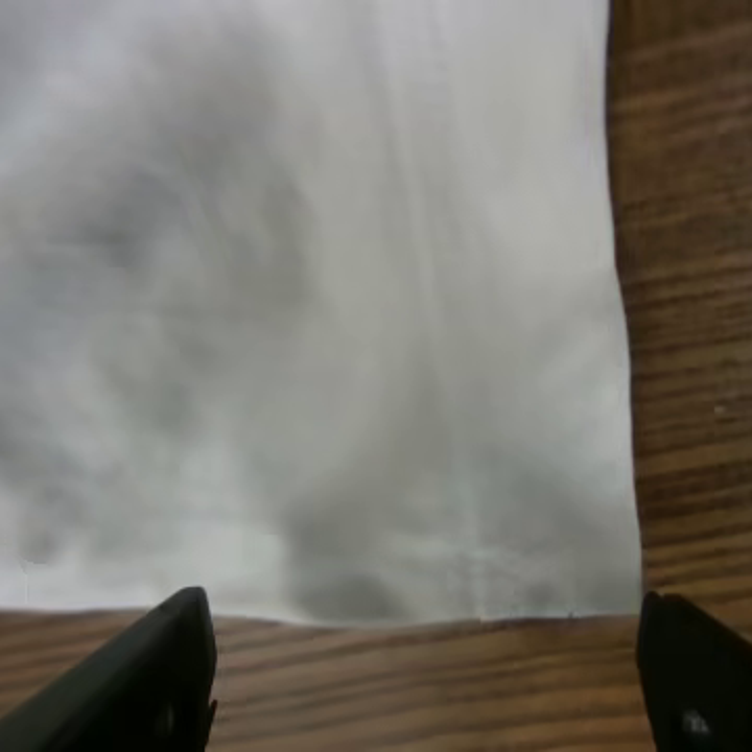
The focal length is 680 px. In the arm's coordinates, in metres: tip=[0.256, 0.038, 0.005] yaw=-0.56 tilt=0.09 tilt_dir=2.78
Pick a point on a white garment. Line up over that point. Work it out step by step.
White garment: pixel (203, 345)
Where the gripper would land: (449, 541)
Error right in the image: about -0.037 m
Error up in the image: about 0.034 m
Image right, in the arm's axes = (cos(yaw), sin(yaw)) = (cos(-0.56), sin(-0.56)) = (0.847, -0.531)
Image up, in the arm's axes = (-sin(yaw), cos(yaw)) = (0.531, 0.847)
Move = error right * image right + error up * image up = -0.037 * (0.847, -0.531) + 0.034 * (0.531, 0.847) = (-0.013, 0.048) m
Target = tip + move = (0.256, 0.038) + (-0.013, 0.048) = (0.243, 0.086) m
Length of the move = sqrt((-0.013)^2 + 0.048^2) = 0.050 m
Lined up before moving (within 0.02 m)? 0.050 >= 0.02, so no
